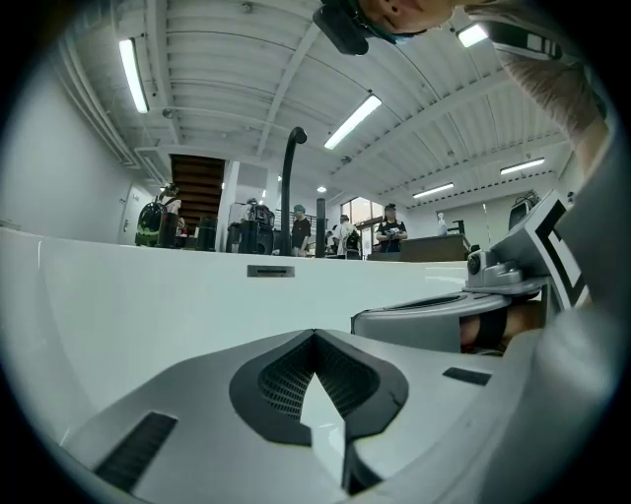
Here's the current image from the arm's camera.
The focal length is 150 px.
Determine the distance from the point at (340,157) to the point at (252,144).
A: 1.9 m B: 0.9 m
A
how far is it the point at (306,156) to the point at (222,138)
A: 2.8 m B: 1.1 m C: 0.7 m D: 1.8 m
D
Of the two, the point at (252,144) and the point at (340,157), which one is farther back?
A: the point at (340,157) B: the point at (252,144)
A
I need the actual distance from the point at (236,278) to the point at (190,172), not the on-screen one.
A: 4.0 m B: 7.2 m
A
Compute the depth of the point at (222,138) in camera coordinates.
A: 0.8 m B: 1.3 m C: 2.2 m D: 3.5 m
C
